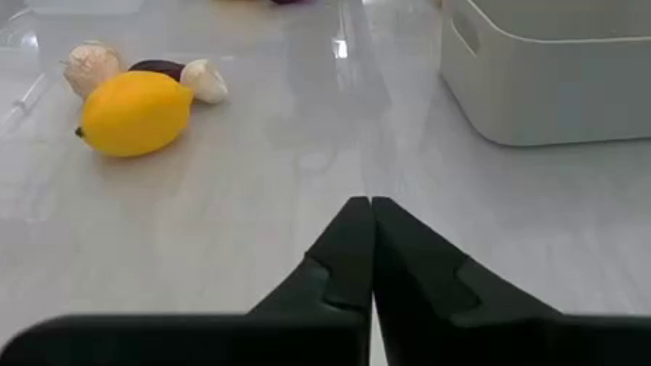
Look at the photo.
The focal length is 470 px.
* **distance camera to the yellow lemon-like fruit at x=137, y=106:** 28.6 cm
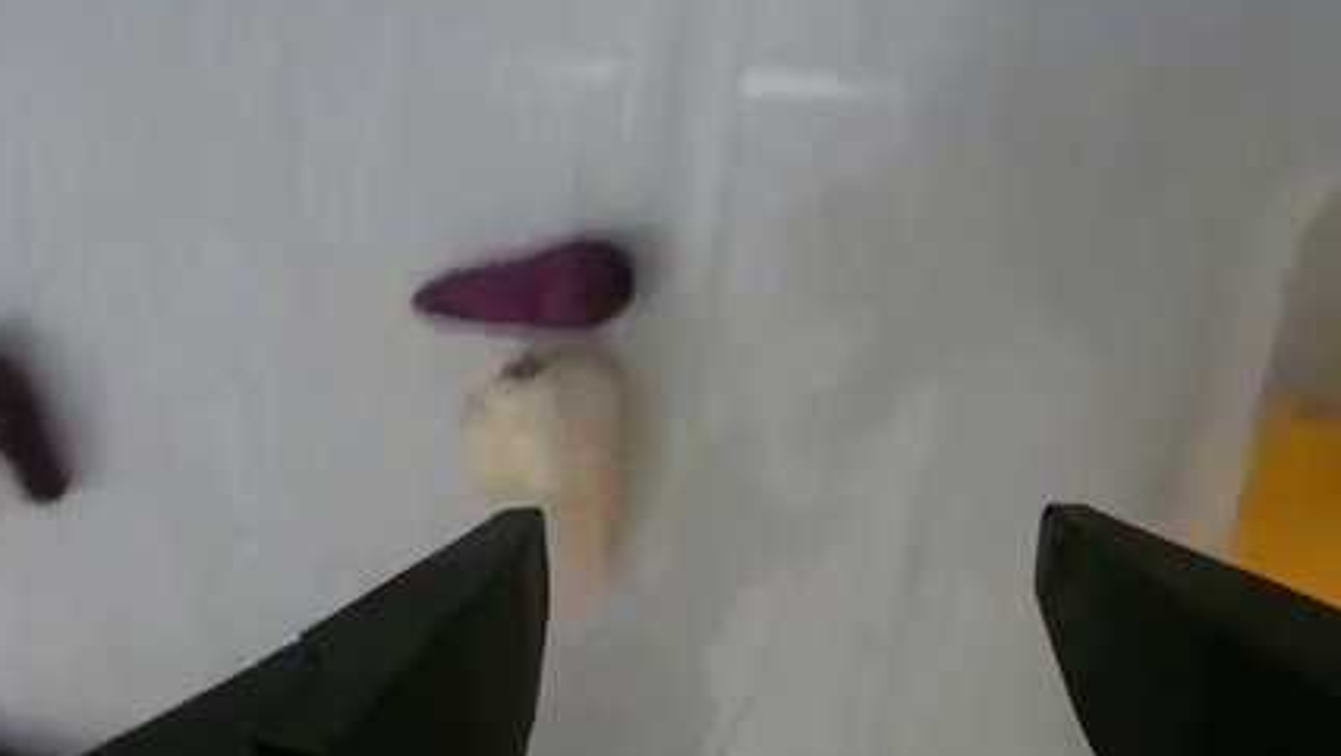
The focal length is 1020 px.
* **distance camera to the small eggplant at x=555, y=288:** 23.7 cm
